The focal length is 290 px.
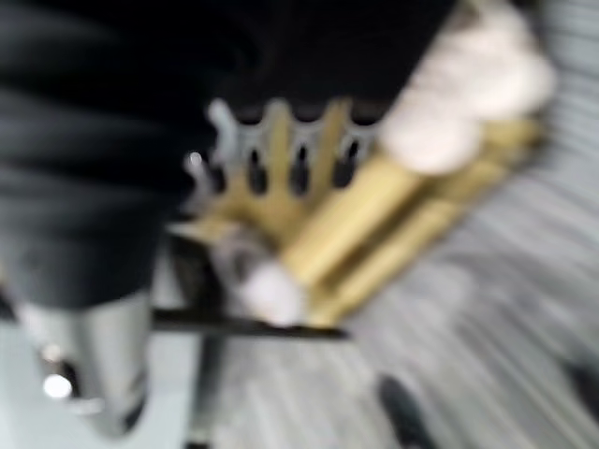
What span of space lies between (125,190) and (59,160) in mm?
23

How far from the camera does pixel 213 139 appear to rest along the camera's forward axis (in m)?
0.13

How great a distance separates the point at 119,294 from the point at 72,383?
8.9 centimetres

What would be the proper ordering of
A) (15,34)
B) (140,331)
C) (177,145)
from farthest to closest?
1. (140,331)
2. (177,145)
3. (15,34)

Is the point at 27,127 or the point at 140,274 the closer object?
the point at 27,127

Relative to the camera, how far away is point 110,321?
169mm

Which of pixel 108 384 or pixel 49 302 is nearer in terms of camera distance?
pixel 49 302

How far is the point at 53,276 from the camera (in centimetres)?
13.7

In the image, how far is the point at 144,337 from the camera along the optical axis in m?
0.21

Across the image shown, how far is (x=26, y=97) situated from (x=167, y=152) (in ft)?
0.15

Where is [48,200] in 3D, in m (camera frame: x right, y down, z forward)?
(-0.092, -0.015, 0.115)

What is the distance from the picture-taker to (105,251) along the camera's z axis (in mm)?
136

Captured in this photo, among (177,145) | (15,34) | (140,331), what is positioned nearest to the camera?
(15,34)

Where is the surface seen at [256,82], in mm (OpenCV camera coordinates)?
(-13, -73, 138)

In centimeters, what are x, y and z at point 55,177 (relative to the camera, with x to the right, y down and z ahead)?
(-8.5, -2.3, 11.0)

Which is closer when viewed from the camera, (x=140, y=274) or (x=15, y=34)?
(x=15, y=34)

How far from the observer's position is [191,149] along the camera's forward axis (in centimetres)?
12.8

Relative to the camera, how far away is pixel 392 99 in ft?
0.53

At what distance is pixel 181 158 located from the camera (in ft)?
0.43

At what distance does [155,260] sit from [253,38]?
0.390 feet

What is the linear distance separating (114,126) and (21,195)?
4.7 centimetres

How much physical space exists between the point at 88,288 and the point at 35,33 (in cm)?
10.7

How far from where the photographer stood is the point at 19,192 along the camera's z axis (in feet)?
0.37
